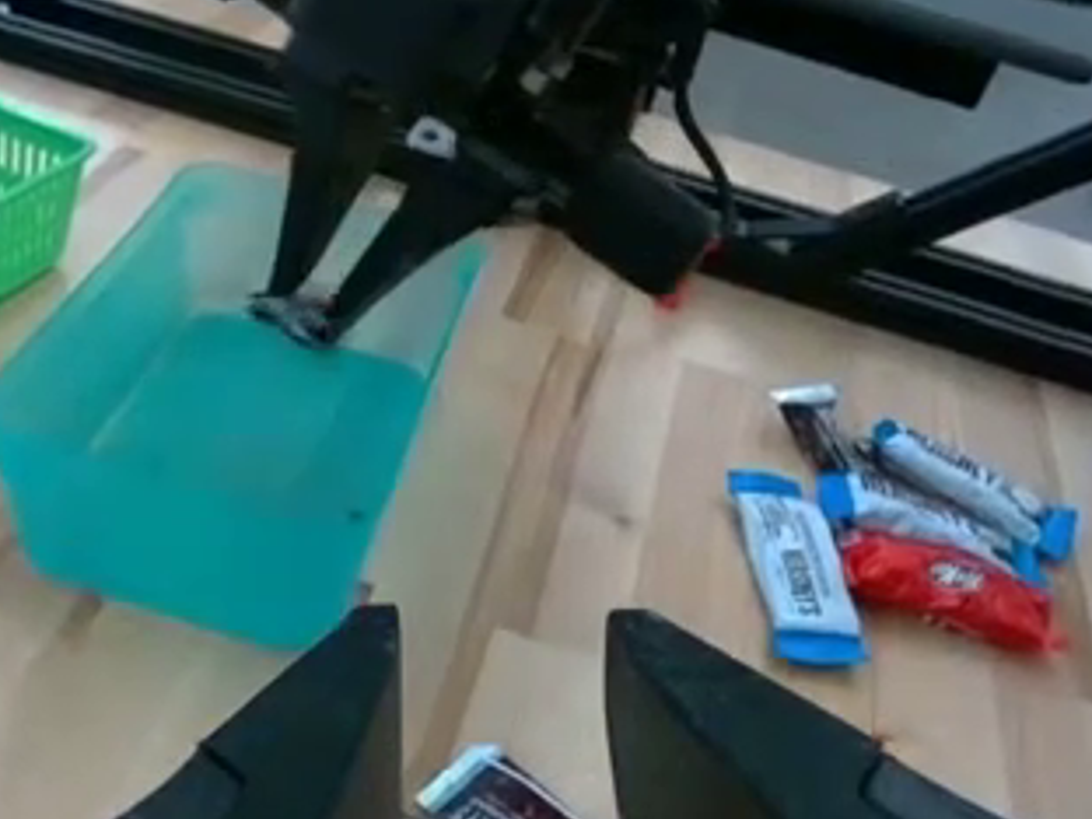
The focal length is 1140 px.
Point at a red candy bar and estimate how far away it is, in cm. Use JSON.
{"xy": [922, 575], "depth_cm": 42.1}
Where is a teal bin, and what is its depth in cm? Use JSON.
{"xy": [197, 442], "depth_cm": 43.1}
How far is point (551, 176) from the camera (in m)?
0.313
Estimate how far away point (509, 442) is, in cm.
46.3
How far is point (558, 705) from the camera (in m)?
0.369
